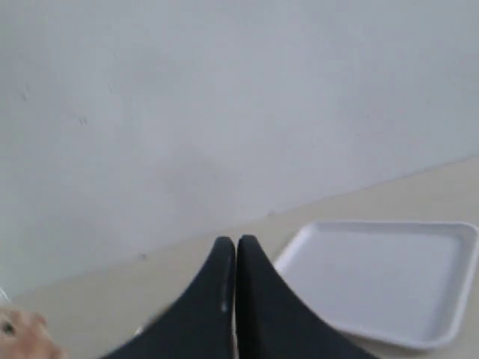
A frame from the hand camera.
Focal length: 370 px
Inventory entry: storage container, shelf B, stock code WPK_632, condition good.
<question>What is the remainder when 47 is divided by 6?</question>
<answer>The remainder is 5.</answer>
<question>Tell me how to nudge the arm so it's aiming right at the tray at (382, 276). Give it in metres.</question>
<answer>0.183 right; 0.219 down</answer>
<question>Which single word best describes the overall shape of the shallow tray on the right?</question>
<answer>Rectangular</answer>
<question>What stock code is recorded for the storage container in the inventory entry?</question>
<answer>The recorded stock code is WPK_632.</answer>
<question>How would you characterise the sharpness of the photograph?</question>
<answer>The photograph is noticeably blurred, with soft edges throughout.</answer>
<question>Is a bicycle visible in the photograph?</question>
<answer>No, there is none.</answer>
